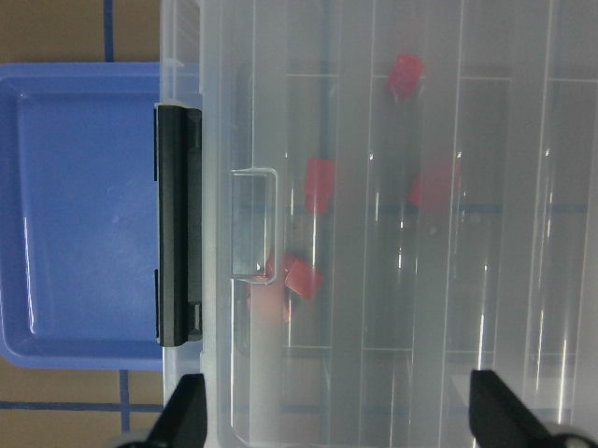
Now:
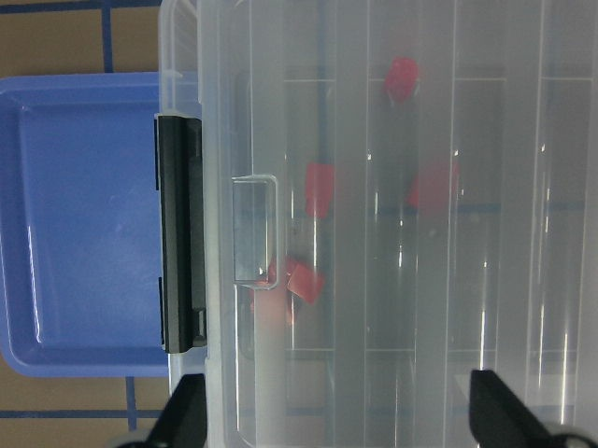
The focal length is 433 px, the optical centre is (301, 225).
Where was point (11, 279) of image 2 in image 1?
[6, 269]
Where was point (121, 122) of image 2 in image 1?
[120, 113]
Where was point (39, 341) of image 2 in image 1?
[33, 332]
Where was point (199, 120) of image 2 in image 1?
[199, 111]
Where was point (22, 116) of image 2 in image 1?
[21, 104]
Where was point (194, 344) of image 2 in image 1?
[189, 338]
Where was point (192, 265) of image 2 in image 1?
[189, 258]
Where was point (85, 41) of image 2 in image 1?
[86, 29]
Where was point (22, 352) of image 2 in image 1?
[16, 343]
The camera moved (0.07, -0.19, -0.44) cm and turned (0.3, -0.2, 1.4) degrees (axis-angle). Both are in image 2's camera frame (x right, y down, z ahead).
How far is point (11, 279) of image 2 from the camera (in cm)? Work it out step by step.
Same point in image 1: (6, 269)
Lens distortion: small
Without the rotation = (6, 269) rotated by (-0.3, 0.2, -1.4) degrees = (9, 278)
Disparity in x = 9 - 11 = -2 px, too small to triangulate
Estimated depth ≈ 47.2 cm
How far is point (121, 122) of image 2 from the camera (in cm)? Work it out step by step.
Same point in image 1: (120, 113)
Lens distortion: small
Without the rotation = (120, 113) rotated by (-0.3, 0.2, -1.4) degrees = (119, 120)
Disparity in x = 119 - 121 = -2 px, too small to triangulate
Estimated depth ≈ 47.2 cm
